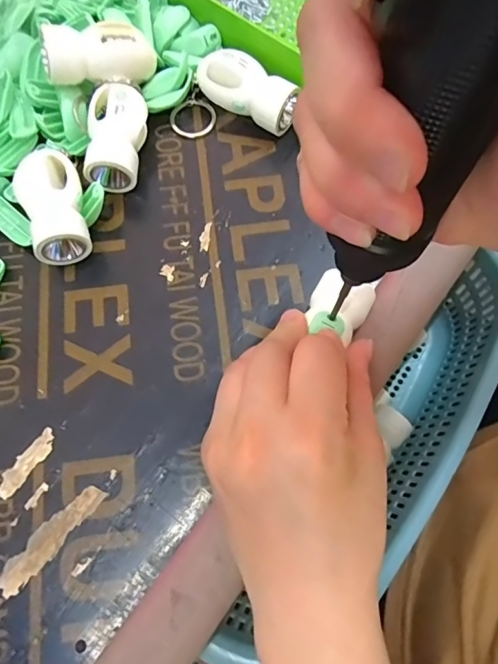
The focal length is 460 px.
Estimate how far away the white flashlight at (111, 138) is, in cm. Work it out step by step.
Edges: (121, 83), (111, 193)
Physical span ≈ 6.7 cm
Span in pixels = sqrt((121 - 111)^2 + (193 - 83)^2) = 110 px
Distance = focal length * physical span / span in pixels = 460 * 6.7 / 110 = 28.0 cm
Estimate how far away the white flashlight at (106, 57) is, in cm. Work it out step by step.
Edges: (42, 54), (156, 52)
Physical span ≈ 6.8 cm
Span in pixels = sqrt((156 - 42)^2 + (54 - 52)^2) = 114 px
Distance = focal length * physical span / span in pixels = 460 * 6.8 / 114 = 27.4 cm
